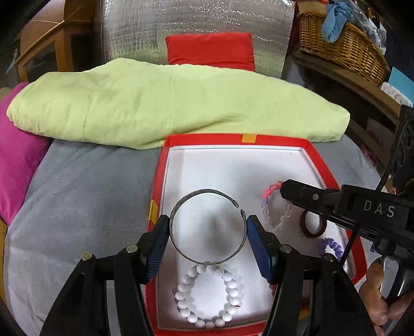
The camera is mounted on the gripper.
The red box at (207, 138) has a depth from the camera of 0.250m.
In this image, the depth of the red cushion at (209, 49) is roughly 0.534m.
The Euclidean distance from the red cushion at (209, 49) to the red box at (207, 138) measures 0.574m.
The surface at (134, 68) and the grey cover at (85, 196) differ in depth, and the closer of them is the grey cover at (85, 196).
